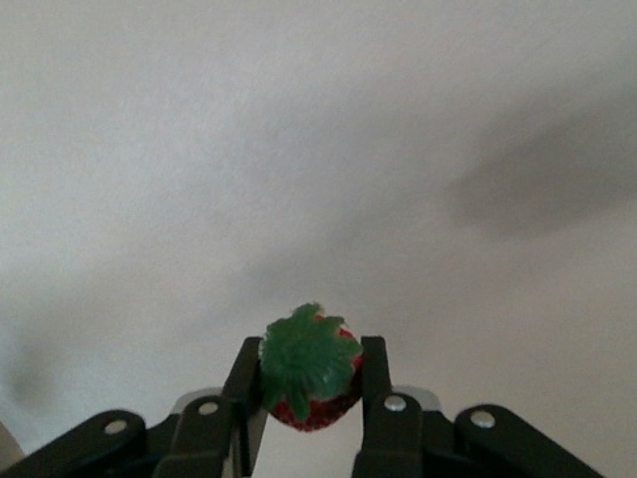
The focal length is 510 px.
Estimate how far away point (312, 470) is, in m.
0.296
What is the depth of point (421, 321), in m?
0.248
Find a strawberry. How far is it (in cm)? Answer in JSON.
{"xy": [311, 356], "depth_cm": 13.5}
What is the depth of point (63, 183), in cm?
28.8
